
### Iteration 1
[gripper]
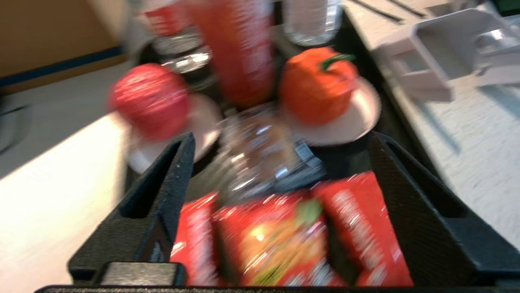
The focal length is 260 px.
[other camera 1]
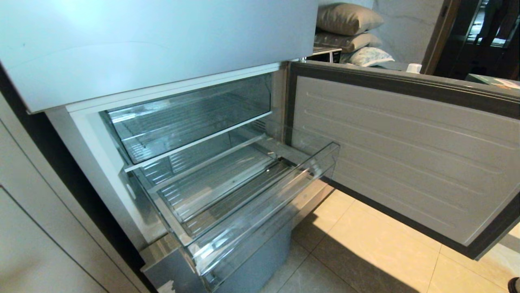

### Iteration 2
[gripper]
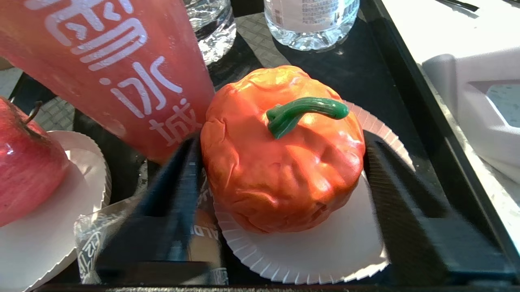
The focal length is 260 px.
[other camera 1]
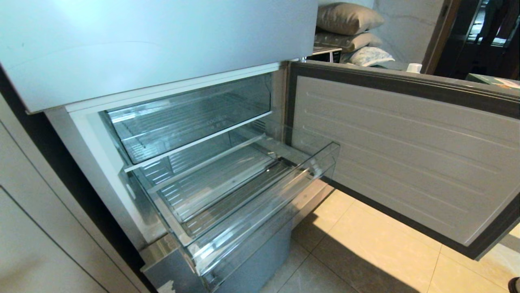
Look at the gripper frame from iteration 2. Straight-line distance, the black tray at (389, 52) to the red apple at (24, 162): 22.5 cm.
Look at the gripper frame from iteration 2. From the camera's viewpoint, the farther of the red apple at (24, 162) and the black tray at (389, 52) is the black tray.
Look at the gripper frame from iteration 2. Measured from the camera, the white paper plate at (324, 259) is 12.2 cm away.
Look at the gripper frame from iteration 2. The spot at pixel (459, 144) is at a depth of 13.9 cm.
